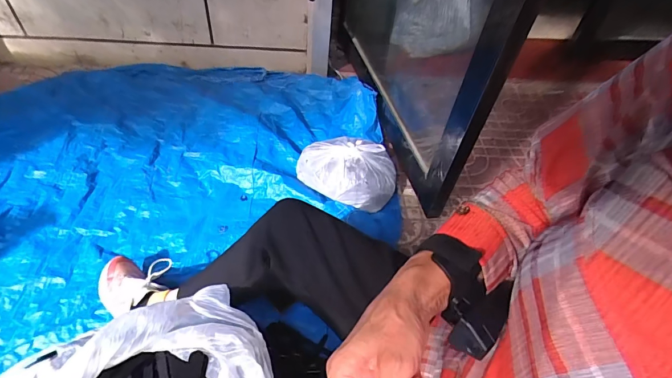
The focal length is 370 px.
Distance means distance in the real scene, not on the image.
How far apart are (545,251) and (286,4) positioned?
4.019 ft

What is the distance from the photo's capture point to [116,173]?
3.405 feet

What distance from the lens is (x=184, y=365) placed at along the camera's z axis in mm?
436

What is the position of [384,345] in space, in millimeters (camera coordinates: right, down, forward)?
(32, 107, 264)

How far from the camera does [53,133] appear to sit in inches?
41.68

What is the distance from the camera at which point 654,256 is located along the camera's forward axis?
192mm

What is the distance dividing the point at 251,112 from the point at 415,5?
3.044 ft

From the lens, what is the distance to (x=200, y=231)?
0.952 metres

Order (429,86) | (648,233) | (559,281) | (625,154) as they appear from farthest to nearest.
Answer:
(429,86), (625,154), (559,281), (648,233)

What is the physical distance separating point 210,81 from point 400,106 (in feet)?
2.268

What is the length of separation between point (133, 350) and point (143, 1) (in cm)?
113.8

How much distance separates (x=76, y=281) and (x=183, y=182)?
1.159ft

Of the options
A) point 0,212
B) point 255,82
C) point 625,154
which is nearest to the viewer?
point 625,154

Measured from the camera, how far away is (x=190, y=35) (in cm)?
125.4

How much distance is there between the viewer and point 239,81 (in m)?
1.355

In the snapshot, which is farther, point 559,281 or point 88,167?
point 88,167

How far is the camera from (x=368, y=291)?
53.4 centimetres

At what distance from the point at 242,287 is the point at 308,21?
100.6cm

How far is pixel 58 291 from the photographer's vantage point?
0.820 meters

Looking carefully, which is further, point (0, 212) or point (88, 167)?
point (88, 167)

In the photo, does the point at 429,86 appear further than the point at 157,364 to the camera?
Yes

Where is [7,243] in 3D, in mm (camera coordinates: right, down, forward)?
(-815, 135, 885)

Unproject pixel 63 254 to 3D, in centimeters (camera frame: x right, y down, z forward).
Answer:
(-65.6, 15.7, 86.8)
